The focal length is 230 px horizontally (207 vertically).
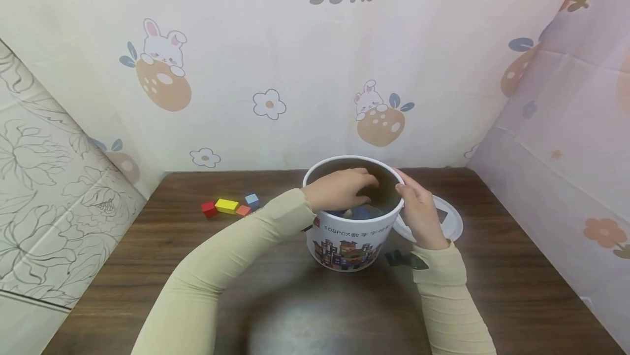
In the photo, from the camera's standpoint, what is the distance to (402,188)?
1.223ft

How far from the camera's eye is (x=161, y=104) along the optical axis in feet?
1.889

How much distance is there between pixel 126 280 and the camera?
486 mm

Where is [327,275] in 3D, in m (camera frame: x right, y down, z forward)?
(0.046, 0.235, 0.497)

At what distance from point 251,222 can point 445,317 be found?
0.328m

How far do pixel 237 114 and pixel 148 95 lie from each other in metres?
0.212

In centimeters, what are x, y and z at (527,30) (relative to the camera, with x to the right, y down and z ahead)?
(41.9, -31.2, 43.7)

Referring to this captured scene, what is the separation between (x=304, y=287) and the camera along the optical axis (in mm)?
482

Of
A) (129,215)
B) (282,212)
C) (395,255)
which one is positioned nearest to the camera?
(282,212)

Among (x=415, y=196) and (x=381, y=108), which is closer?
(x=415, y=196)

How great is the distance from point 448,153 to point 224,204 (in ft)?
2.214

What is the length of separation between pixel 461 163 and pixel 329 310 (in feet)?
2.047

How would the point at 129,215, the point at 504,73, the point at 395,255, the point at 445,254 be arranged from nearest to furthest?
the point at 445,254, the point at 395,255, the point at 504,73, the point at 129,215

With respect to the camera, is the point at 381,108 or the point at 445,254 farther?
the point at 381,108

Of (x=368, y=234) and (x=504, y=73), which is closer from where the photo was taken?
(x=368, y=234)

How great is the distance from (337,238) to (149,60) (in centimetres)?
56.4

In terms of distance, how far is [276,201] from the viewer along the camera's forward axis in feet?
1.094

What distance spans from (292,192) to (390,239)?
33.2 centimetres

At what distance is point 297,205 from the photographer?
0.315 metres

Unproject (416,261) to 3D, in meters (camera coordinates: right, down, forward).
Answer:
(0.174, 0.147, 0.365)

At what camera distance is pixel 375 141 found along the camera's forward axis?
0.673m

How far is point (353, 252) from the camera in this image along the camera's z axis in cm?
42.1

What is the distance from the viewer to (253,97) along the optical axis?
577mm
